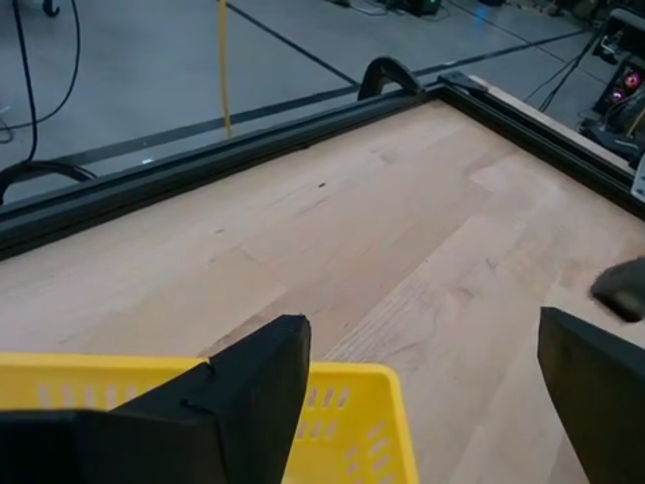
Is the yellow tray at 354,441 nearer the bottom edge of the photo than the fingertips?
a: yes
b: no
a
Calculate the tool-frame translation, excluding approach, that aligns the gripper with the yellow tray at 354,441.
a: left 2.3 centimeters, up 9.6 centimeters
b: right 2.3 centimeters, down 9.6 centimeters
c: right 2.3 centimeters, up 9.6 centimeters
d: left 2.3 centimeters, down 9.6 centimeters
d
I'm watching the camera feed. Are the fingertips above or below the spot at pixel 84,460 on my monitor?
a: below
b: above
b
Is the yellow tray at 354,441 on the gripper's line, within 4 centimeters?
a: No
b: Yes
a
